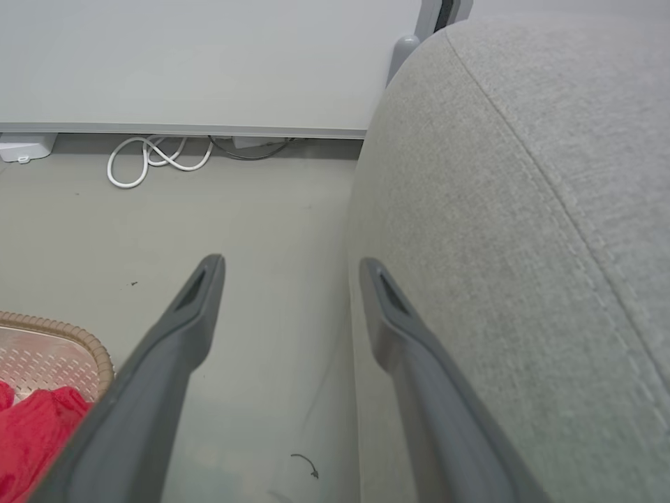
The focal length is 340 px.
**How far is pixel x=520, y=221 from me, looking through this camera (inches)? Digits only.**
5.5

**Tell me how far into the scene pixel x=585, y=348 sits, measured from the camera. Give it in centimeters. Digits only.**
10.6

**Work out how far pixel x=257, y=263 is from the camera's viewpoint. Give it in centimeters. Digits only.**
50.9

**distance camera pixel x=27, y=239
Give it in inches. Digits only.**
18.9

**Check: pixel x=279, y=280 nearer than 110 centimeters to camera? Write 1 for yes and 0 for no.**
1

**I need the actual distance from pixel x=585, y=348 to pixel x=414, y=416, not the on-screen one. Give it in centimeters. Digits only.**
7.0

